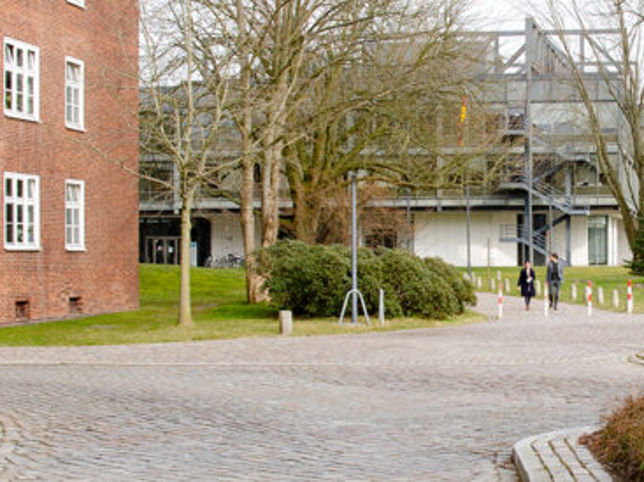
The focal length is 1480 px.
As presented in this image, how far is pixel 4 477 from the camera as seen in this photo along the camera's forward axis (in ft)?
29.1

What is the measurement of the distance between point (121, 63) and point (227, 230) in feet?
124

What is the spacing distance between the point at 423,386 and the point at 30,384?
4.02m

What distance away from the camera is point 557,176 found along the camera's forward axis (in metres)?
67.6

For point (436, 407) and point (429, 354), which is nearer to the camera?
point (436, 407)

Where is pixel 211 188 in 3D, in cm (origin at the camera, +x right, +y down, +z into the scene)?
(-258, -125, 3613)

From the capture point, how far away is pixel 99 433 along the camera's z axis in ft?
36.1

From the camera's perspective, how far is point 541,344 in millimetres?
21209

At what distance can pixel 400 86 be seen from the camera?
103 feet

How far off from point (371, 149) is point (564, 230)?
102 ft

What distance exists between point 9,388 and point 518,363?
19.2ft

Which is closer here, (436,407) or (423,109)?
(436,407)

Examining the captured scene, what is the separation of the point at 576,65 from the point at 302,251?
55.3 feet

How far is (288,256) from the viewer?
28.1 metres

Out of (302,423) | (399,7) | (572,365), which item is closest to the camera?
(302,423)

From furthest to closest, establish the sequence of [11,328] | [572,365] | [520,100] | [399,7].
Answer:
[520,100]
[399,7]
[11,328]
[572,365]

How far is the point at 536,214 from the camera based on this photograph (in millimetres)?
67561

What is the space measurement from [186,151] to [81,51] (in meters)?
4.89

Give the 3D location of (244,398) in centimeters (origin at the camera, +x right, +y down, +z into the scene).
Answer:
(-68, 142, 1361)

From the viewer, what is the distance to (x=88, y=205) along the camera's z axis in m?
30.4

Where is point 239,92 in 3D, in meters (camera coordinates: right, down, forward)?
(-1.55, -2.88, 29.21)

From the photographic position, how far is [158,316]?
29.3 metres

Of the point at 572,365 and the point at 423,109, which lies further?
the point at 423,109
